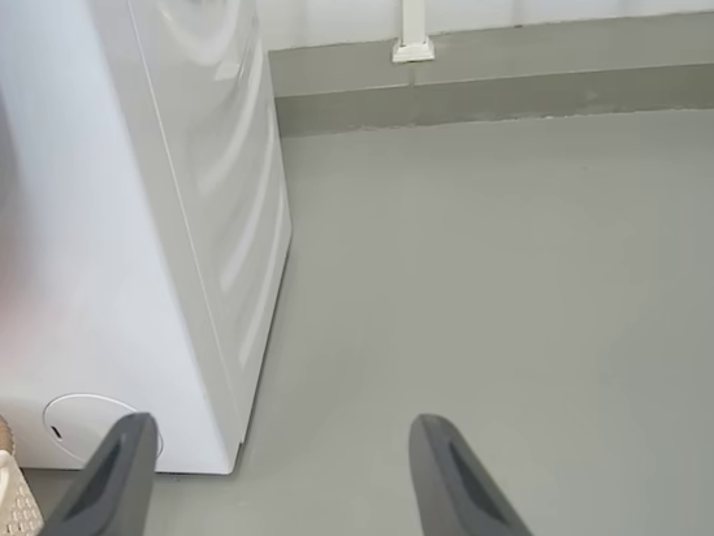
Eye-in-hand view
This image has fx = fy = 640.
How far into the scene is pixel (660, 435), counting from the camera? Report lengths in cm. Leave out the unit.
56.1
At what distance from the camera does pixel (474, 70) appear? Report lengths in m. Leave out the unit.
1.045
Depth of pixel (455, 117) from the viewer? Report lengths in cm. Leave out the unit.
104.6
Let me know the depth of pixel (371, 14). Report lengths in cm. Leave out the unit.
110.3
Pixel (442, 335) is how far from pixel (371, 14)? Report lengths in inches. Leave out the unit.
25.4
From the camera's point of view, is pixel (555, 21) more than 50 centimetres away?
Yes
